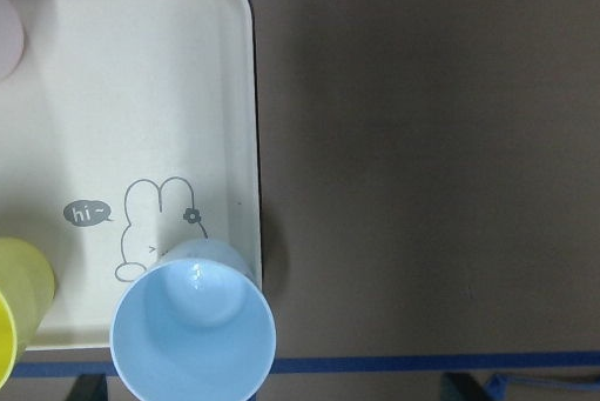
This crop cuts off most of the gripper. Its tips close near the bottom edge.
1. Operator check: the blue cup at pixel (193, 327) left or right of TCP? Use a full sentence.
Relative to the end effector, the blue cup at pixel (193, 327) falls on the left.
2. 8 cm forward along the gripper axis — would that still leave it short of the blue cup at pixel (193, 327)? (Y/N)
Y
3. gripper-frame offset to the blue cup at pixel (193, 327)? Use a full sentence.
In the tool frame, the offset from the fingertips to the blue cup at pixel (193, 327) is 3.8 cm left, 4.1 cm down and 15.6 cm forward.
